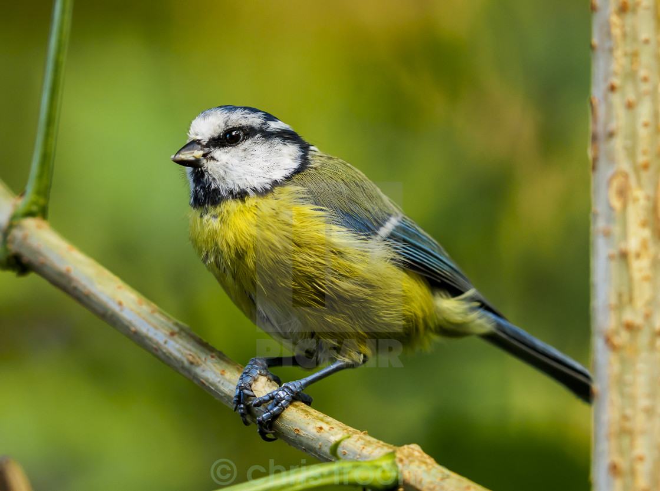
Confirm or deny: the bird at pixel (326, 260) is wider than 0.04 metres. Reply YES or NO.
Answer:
YES
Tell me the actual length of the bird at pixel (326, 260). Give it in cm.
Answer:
Estimated 11.0 centimetres.
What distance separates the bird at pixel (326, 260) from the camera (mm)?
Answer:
160 millimetres or so.
